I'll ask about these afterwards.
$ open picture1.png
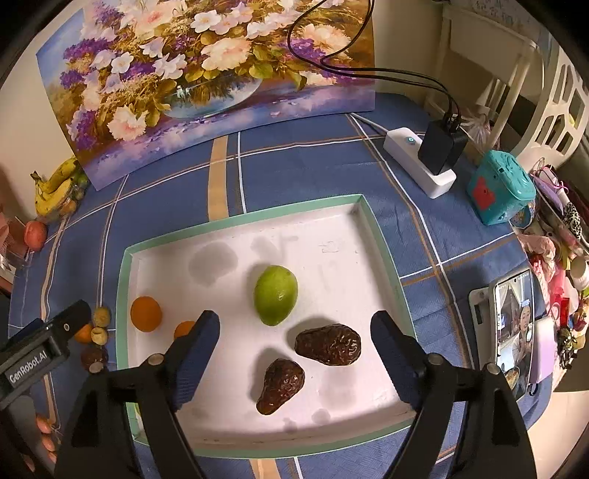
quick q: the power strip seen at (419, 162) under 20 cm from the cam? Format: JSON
{"estimate": false}
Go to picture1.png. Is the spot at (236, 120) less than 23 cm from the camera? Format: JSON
{"estimate": false}
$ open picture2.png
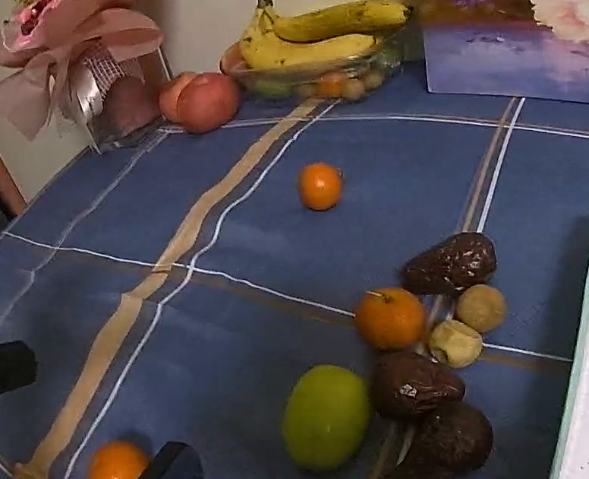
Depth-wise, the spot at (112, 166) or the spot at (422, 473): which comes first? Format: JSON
{"estimate": "spot at (422, 473)"}
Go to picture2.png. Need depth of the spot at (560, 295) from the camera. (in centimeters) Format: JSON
{"estimate_cm": 22.9}
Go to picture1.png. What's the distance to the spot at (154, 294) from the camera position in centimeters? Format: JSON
{"estimate_cm": 22.5}
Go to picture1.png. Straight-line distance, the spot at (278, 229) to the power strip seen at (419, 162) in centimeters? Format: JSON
{"estimate_cm": 20.5}
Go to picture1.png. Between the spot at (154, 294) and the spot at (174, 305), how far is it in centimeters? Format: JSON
{"estimate_cm": 3.3}
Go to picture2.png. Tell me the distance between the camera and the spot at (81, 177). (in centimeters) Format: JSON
{"estimate_cm": 61.5}
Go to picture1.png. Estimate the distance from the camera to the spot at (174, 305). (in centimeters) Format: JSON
{"estimate_cm": 21.8}
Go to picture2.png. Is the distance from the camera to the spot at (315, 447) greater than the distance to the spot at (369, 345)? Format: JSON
{"estimate": false}
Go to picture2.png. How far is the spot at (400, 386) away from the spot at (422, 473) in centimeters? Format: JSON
{"estimate_cm": 4.2}
